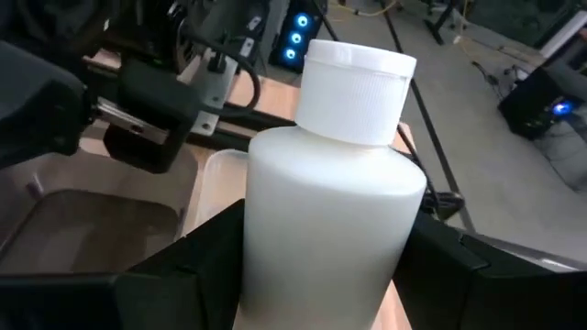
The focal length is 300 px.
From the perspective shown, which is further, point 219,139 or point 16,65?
point 219,139

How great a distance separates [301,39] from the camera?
73.71 inches

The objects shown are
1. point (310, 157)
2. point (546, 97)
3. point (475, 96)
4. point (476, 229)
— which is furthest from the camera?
point (475, 96)

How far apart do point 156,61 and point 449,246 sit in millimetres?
289

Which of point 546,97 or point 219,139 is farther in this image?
point 546,97

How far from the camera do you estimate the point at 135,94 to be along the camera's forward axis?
0.506 ft

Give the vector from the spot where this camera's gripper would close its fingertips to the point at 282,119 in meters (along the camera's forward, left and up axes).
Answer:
(0.298, 0.023, 0.076)

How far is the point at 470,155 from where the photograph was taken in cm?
220.4

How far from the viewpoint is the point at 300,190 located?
69mm

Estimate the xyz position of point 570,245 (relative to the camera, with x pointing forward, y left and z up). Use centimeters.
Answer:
(188.4, -178.1, -53.4)

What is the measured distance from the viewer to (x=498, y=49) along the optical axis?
3945mm

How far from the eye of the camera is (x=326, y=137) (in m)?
0.077

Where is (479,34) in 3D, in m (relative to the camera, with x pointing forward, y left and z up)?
(3.931, -2.497, 1.698)

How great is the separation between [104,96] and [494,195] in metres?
2.336

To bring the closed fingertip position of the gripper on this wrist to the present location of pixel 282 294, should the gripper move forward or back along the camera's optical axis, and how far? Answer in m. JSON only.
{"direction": "back", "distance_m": 0.030}

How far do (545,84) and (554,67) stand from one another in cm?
24.3

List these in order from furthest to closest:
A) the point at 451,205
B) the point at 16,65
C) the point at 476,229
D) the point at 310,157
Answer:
1. the point at 476,229
2. the point at 451,205
3. the point at 16,65
4. the point at 310,157

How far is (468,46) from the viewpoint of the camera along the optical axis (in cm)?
381.2

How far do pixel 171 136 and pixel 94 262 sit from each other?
150 millimetres

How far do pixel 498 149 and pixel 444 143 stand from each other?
0.594 m

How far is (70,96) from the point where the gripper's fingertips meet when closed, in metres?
0.116

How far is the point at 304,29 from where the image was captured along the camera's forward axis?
1.829 metres

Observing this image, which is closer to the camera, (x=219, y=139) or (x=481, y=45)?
(x=219, y=139)

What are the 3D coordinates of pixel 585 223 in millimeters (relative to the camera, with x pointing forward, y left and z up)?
(2106, -2094, -439)

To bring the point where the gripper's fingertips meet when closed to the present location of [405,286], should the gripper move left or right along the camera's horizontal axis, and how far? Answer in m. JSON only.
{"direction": "right", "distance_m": 0.023}

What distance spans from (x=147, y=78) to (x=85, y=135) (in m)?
0.122

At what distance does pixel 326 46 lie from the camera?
0.072m
